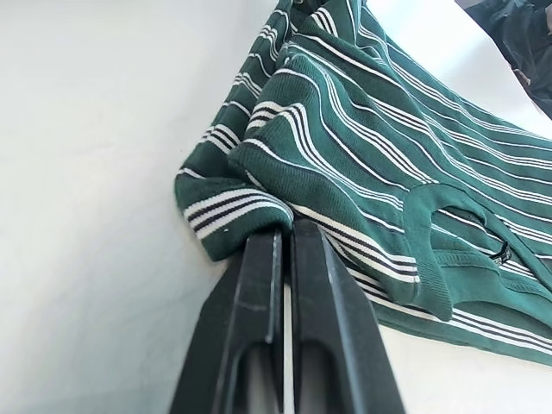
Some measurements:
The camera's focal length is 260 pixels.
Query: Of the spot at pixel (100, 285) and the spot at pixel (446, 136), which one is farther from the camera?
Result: the spot at pixel (446, 136)
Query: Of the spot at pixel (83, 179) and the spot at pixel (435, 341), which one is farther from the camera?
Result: the spot at pixel (435, 341)
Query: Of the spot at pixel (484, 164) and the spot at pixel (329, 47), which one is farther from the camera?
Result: the spot at pixel (484, 164)
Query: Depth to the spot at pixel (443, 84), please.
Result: roughly 25.5cm
